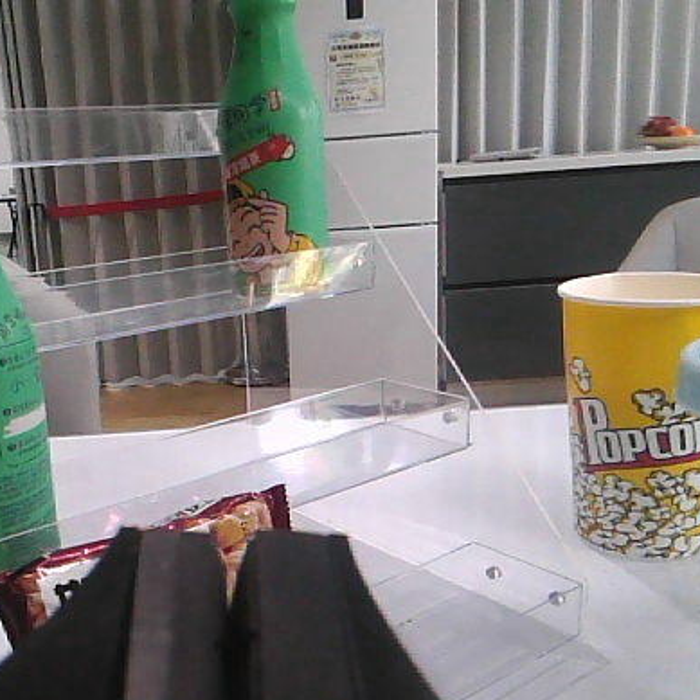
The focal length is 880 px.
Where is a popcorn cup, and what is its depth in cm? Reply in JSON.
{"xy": [650, 405], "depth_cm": 55.6}
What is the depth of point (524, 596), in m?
0.557
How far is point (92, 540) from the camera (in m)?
0.391
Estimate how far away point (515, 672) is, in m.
0.481
